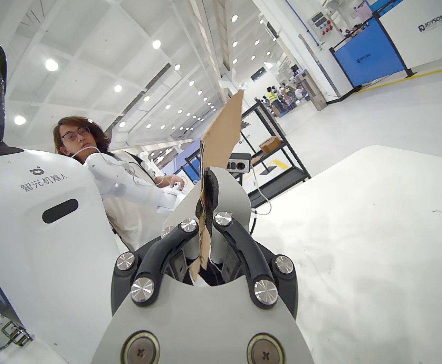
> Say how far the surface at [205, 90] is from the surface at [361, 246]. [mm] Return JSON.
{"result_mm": 6490}
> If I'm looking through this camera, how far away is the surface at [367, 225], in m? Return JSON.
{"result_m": 0.324}
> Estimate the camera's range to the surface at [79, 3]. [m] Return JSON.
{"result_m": 2.227}
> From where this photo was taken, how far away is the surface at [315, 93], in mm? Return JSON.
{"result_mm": 4038}
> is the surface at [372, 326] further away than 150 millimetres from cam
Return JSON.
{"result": true}
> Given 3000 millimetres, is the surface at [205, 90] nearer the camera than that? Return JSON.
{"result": false}
